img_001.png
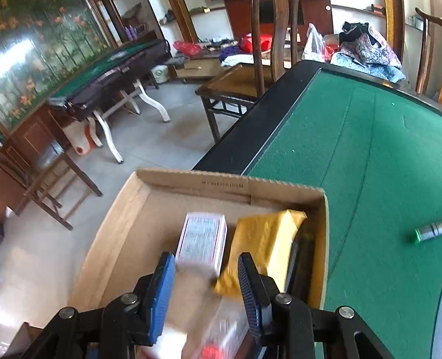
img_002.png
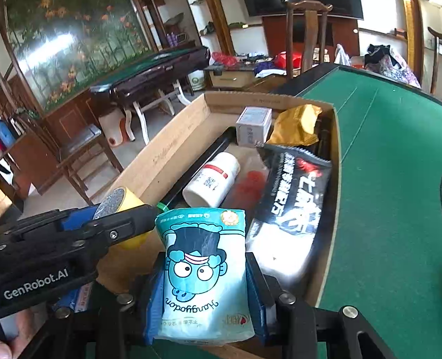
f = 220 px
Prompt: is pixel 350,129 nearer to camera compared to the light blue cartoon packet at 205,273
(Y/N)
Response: N

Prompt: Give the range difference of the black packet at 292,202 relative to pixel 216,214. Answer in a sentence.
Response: The black packet at 292,202 sits deeper in the scene than pixel 216,214, by 2.4 cm.

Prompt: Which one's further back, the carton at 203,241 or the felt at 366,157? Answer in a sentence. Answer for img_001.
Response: Looking at the carton at 203,241 and the felt at 366,157, the one further back is the felt.

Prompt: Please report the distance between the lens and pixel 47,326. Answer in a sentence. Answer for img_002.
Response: The distance between the lens and pixel 47,326 is 4.4 cm.

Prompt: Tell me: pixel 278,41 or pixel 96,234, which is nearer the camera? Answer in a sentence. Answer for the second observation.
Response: Of pixel 278,41 and pixel 96,234, the shallower in depth is pixel 96,234.

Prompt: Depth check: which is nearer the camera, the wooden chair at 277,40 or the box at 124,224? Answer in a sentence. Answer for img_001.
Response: Of the wooden chair at 277,40 and the box at 124,224, nearest the camera position is the box.

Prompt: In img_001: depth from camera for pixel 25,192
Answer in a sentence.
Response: The range from the camera to pixel 25,192 is 98.5 cm.

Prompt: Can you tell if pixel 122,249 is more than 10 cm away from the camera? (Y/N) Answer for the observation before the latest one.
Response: Y

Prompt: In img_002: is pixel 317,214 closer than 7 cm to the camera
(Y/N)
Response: N

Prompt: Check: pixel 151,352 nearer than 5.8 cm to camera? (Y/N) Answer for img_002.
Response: N

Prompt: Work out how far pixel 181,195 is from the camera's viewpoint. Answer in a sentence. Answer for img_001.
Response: The image puts pixel 181,195 at a depth of 23.7 cm.

